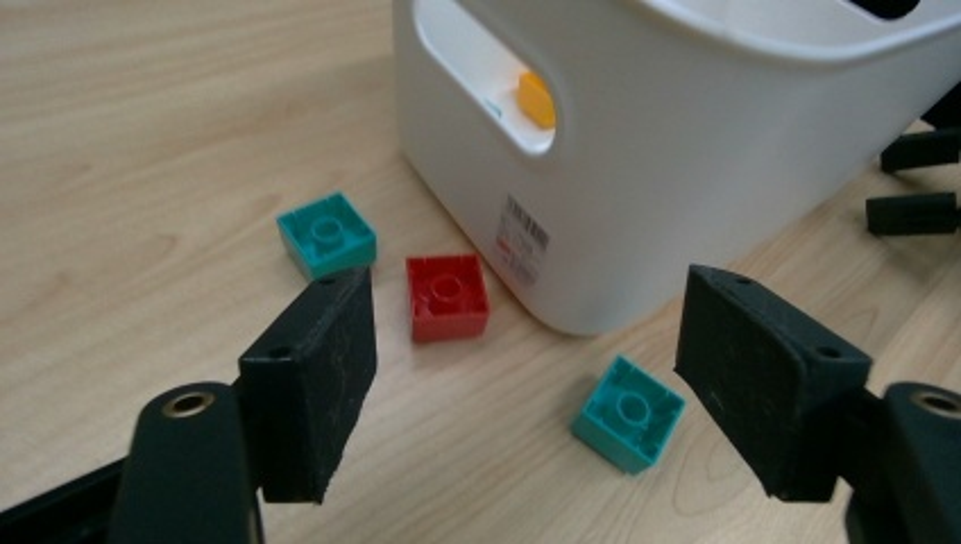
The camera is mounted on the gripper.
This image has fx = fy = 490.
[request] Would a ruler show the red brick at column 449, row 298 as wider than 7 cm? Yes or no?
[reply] No.
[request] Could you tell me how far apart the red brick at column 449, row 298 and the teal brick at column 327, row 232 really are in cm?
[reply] 6.3
